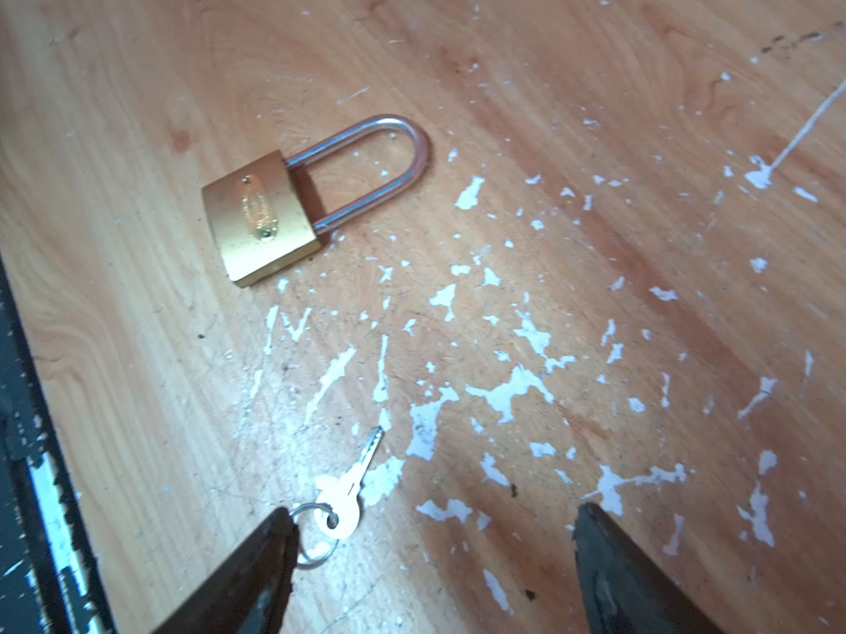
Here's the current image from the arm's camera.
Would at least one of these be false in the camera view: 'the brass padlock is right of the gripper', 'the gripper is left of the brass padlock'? Yes
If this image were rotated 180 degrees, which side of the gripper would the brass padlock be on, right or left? Right
